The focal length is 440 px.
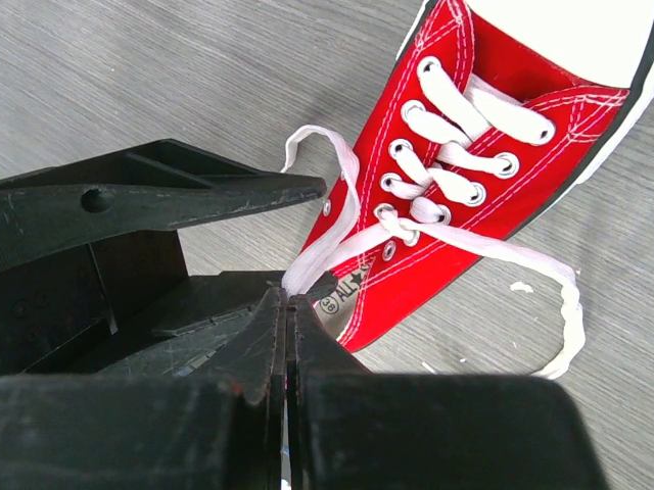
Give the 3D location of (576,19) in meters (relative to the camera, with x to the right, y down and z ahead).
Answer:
(0.078, -0.071, 0.143)

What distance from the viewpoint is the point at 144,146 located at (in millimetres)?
181

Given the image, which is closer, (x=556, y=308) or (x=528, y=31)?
(x=528, y=31)

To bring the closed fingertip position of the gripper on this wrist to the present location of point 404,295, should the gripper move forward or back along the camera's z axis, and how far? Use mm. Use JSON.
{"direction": "forward", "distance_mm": 61}

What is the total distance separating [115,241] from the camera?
173mm

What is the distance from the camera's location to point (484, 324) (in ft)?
0.84

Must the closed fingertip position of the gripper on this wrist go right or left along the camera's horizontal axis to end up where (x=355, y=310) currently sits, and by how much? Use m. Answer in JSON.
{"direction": "right", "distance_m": 0.027}

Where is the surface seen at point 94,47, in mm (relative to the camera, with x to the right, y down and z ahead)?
(-159, -135, 289)

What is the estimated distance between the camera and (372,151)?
0.19 metres

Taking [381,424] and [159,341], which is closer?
[381,424]

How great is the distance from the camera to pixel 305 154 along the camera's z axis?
10.08 inches

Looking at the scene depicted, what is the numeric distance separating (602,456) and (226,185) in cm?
26.1

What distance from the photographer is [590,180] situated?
200mm

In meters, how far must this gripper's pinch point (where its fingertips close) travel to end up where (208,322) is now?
0.04

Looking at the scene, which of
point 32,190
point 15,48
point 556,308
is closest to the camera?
point 32,190

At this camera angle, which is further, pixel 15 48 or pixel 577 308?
pixel 15 48

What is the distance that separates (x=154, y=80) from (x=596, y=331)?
0.961 ft

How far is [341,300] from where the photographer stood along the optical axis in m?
0.21

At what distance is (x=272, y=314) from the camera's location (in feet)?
0.37

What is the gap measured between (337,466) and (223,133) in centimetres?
26.7

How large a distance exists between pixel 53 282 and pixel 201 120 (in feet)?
0.53

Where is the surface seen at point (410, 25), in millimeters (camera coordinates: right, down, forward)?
(37, -100, 202)

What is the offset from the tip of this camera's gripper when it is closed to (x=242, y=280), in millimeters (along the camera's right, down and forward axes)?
(-24, -2, 44)

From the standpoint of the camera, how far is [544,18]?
0.478 feet

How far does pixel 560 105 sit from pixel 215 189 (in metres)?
0.12

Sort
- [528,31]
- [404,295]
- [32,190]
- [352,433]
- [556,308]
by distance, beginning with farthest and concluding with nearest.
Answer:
1. [556,308]
2. [404,295]
3. [528,31]
4. [32,190]
5. [352,433]

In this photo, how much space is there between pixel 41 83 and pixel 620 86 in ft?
1.22
